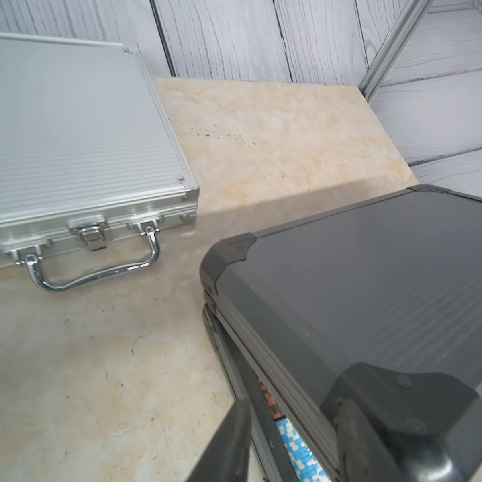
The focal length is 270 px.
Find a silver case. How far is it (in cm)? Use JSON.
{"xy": [29, 137], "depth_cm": 23.0}
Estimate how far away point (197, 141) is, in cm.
37.8
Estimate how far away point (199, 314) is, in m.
0.28
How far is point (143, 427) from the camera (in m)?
0.23
